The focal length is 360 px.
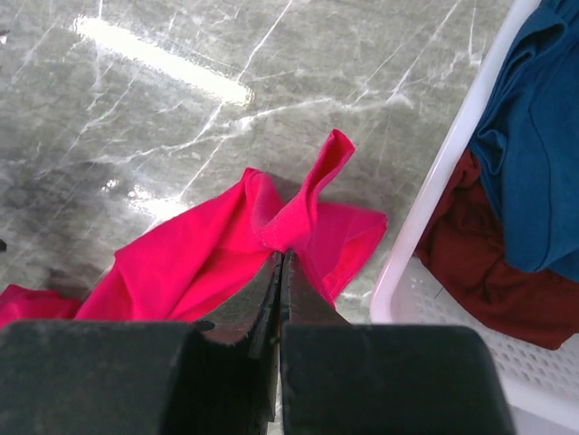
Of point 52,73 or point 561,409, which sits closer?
point 561,409

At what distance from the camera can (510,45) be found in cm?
19.4

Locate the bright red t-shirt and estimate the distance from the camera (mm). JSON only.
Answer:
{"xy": [199, 262], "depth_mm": 324}

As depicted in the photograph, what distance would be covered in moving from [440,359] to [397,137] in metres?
0.310

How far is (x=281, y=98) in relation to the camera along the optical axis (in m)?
0.318

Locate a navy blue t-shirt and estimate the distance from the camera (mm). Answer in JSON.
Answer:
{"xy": [534, 154], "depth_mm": 233}

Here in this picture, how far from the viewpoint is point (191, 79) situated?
319 mm

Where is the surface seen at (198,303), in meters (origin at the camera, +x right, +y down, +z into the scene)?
(-0.091, 0.081, 0.330)

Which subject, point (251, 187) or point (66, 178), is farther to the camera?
point (66, 178)

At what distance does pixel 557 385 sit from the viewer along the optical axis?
0.873ft

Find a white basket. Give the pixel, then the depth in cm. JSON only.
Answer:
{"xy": [431, 294], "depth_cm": 30.6}

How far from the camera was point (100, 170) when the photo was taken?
1.118 ft

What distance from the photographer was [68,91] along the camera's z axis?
1.072ft

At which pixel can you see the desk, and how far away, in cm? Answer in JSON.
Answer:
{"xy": [136, 109], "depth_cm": 32.7}

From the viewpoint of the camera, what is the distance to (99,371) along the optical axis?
3.1 cm

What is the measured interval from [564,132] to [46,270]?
1.554 feet

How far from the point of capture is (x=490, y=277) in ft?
0.957

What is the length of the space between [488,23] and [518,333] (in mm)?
261

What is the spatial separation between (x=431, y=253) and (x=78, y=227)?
0.335 metres

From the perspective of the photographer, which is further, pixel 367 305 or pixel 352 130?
pixel 367 305

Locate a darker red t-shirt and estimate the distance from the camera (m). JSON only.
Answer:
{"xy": [488, 276], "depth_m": 0.292}

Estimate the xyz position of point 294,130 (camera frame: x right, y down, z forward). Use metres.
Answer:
(-0.002, -0.078, 0.323)
